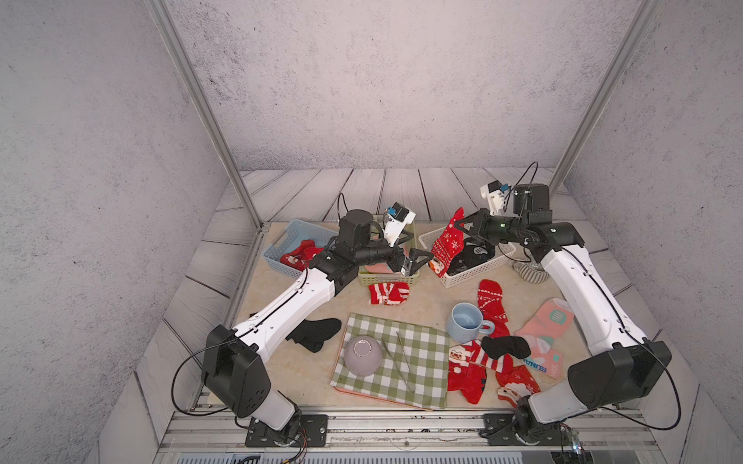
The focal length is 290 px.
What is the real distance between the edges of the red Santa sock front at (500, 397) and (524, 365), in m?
0.12
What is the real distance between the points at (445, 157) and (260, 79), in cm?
63.9
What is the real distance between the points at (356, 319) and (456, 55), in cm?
82.5
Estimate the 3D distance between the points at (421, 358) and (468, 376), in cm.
13.7
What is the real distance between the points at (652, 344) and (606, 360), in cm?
7.5
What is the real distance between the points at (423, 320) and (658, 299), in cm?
60.2
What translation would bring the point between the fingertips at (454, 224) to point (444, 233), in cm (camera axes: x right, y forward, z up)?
-1.8, 3.6, -2.3
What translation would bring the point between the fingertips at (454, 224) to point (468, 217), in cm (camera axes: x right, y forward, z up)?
2.5, -3.9, 1.4
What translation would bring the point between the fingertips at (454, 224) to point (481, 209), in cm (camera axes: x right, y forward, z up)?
3.8, -9.6, 2.8
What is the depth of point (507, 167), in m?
1.08
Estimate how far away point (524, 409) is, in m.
0.67
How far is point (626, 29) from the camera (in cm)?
76.1
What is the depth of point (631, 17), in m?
0.74
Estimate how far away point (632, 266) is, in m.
0.79
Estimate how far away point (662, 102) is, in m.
0.70
